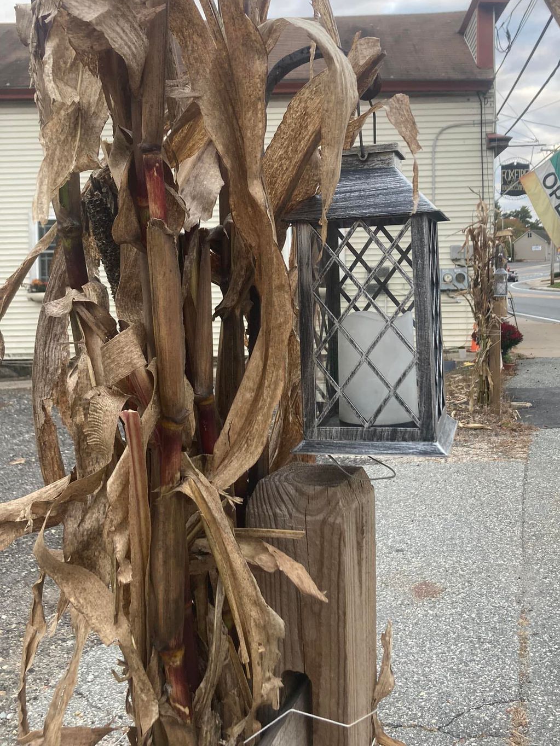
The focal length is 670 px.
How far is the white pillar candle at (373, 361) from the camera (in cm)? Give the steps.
Opposite edges: (376, 311), (376, 426)
Physical span ≈ 16.5 cm
Apparent span = 426 - 311 = 115 px
Distance from the camera = focal length · physical span / apparent span = 670 · 16.5 / 115 = 96.1 cm
